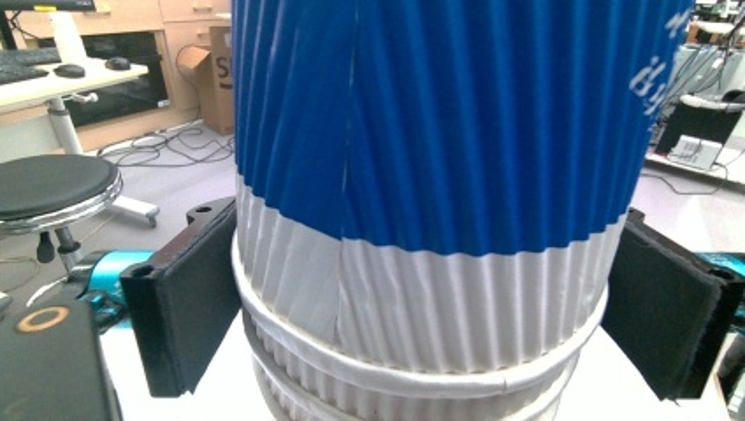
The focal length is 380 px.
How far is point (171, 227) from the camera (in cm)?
160.5
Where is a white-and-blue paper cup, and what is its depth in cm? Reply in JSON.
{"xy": [443, 118], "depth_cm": 4.0}
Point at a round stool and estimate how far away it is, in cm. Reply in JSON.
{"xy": [58, 188], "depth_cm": 85.5}
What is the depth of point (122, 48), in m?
2.172
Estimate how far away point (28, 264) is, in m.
1.401
